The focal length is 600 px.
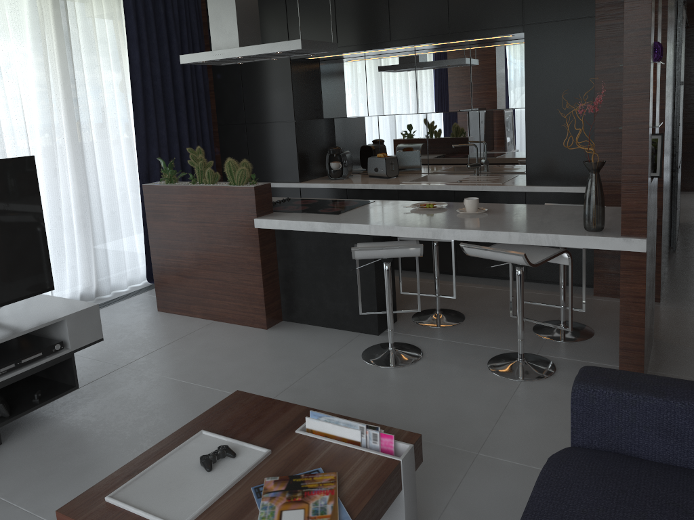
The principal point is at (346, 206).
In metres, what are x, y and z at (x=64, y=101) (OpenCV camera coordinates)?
(-2.18, -0.81, 4.62)

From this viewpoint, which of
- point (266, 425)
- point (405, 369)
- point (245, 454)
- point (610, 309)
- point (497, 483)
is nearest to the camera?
point (245, 454)

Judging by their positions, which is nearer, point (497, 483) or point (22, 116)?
point (497, 483)

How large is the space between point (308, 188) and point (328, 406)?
110 inches

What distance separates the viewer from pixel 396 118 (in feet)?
18.5

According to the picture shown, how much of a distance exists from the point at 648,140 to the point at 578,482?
1.56 metres

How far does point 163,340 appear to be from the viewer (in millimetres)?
3904

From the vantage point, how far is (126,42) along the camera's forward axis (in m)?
5.08

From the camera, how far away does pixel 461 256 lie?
4826mm

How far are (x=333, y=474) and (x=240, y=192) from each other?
237cm

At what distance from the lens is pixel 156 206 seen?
4307 millimetres

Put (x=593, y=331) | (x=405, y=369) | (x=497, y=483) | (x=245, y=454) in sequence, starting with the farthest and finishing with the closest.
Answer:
(x=593, y=331) > (x=405, y=369) > (x=497, y=483) > (x=245, y=454)

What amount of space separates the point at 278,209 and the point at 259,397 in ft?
6.28

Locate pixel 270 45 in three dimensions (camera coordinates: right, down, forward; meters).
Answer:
(-0.49, -1.04, 3.84)

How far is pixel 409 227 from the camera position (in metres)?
3.28

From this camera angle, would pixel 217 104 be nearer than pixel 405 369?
No

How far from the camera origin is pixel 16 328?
2820 millimetres

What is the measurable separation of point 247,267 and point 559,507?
2665 millimetres

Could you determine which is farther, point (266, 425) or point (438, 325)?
point (438, 325)

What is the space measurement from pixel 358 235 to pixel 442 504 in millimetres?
1801

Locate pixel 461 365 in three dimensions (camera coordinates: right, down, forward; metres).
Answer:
(0.62, 0.87, 3.27)

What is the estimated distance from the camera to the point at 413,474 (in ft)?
6.35

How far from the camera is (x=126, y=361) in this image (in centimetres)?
360
